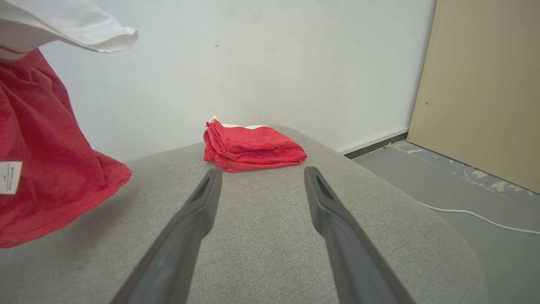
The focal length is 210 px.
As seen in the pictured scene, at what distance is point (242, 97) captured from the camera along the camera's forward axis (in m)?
0.652

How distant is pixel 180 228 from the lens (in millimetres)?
74

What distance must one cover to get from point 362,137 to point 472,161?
44.8cm

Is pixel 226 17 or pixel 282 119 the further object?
pixel 282 119

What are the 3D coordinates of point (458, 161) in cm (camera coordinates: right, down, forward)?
(83.2, 4.8, 88.5)

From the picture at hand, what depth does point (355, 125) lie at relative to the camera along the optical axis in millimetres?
905

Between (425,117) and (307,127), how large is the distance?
60.5cm

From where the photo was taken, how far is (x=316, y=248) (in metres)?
0.222

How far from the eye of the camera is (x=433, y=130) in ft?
3.075

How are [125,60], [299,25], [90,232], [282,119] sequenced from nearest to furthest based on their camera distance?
[90,232]
[125,60]
[299,25]
[282,119]

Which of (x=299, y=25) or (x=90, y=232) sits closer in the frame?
(x=90, y=232)

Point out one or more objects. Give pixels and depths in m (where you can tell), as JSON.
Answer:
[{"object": "hanging garment", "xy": [46, 168]}, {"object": "tan panel", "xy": [485, 85], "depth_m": 0.724}]

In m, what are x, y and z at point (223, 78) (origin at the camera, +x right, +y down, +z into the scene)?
(-0.133, -0.209, 0.607)

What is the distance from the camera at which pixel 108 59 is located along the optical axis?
1.574 feet

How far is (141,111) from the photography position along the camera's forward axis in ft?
1.813

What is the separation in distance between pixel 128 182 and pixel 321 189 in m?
0.365

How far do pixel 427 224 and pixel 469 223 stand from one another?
580 mm

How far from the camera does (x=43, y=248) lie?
0.234 m
